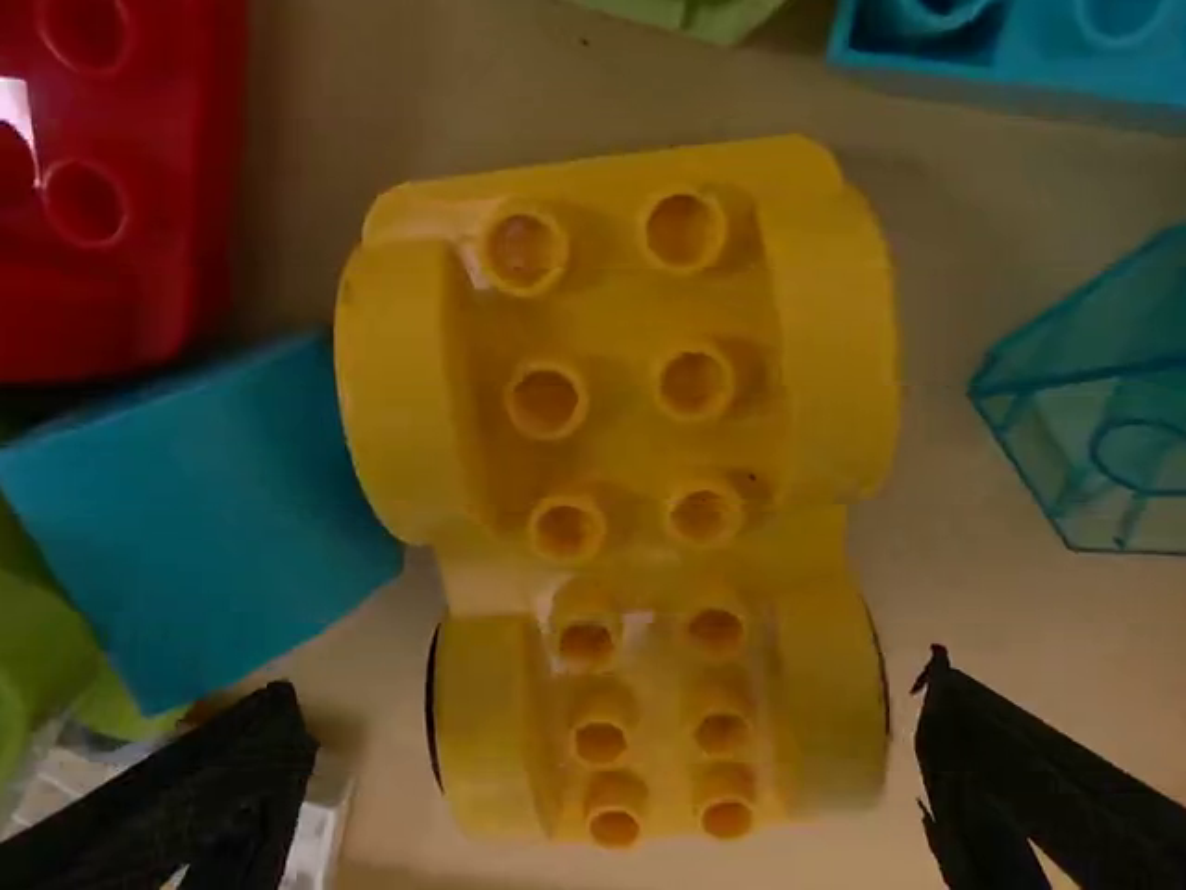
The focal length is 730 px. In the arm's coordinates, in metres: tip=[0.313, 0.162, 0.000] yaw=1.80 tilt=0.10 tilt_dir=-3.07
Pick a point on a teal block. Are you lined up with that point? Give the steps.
Teal block: at (206, 503)
Going straight down, the gripper lands at: (612, 707)
Offset right in the image ≈ -0.046 m
Offset up in the image ≈ 0.032 m
Image right, in the arm's axes = (cos(yaw), sin(yaw)) = (cos(1.80), sin(1.80)) = (-0.227, 0.974)
Image up, in the arm's axes = (-sin(yaw), cos(yaw)) = (-0.974, -0.227)
Move = offset right × image right + offset up × image up = -0.046 × (-0.227, 0.974) + 0.032 × (-0.974, -0.227) = (-0.021, -0.052) m
New position = tip + move = (0.313, 0.162) + (-0.021, -0.052) = (0.292, 0.110) m
Length of the move = √((-0.021)² + (-0.052)²) = 0.056 m
Lined up (within 0.02 m)? 0.056 ≥ 0.02, so no
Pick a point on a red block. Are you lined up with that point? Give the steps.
Red block: at (112, 186)
Going straight down, the gripper lands at: (612, 707)
Offset right in the image ≈ -0.053 m
Offset up in the image ≈ 0.065 m
Image right, in the arm's axes = (cos(yaw), sin(yaw)) = (cos(1.80), sin(1.80)) = (-0.227, 0.974)
Image up, in the arm's axes = (-sin(yaw), cos(yaw)) = (-0.974, -0.227)
Move = offset right × image right + offset up × image up = -0.053 × (-0.227, 0.974) + 0.065 × (-0.974, -0.227) = (-0.051, -0.066) m
New position = tip + move = (0.313, 0.162) + (-0.051, -0.066) = (0.262, 0.096) m
Length of the move = √((-0.051)² + (-0.066)²) = 0.083 m
Lined up (within 0.02 m)? 0.083 ≥ 0.02, so no
